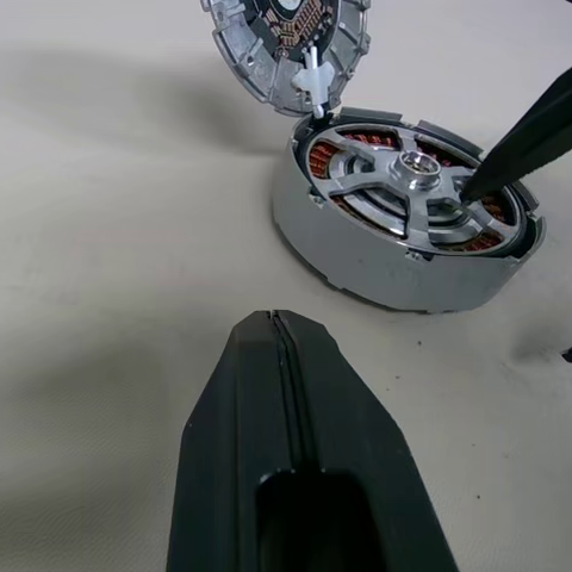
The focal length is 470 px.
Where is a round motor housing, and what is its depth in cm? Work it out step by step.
Pixel: (370, 209)
Endpoints: (281, 164), (524, 262)
Size in pixels = √((524 − 281)² + (262 − 164)²) = 262 px
Actual size ≈ 8.9 cm
Distance = focal length × actual size ÷ size in pixels = 470 × 8.9 ÷ 262 = 16.0 cm
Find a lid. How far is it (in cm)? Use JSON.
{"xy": [293, 50], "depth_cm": 18.2}
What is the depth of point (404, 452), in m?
0.062
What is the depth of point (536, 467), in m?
0.130
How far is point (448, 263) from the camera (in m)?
0.147
